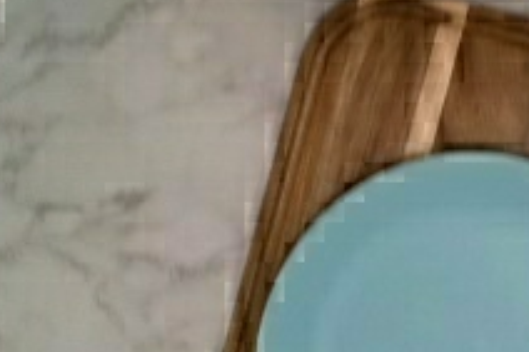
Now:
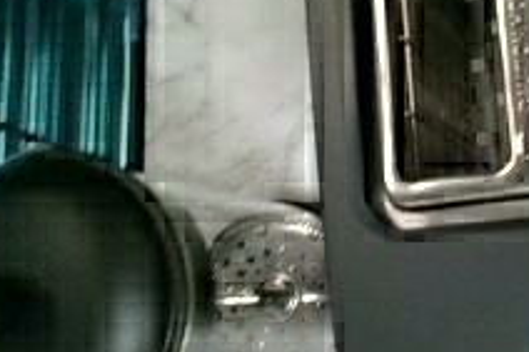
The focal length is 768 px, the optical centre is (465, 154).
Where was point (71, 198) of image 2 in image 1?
out of view
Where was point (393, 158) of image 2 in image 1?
out of view
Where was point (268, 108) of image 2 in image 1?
out of view
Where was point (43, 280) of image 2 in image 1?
out of view
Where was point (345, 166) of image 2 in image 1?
out of view
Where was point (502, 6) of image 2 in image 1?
out of view
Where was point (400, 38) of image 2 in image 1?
out of view
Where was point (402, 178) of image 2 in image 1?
out of view
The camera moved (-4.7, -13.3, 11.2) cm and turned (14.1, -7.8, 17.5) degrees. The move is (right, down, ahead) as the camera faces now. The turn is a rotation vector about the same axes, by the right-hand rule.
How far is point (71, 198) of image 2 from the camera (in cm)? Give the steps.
In image 1: out of view, so can't triangulate
Estimated depth ~ 23.4 cm
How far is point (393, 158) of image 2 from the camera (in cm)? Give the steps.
In image 1: out of view, so can't triangulate
Estimated depth ~ 22.7 cm
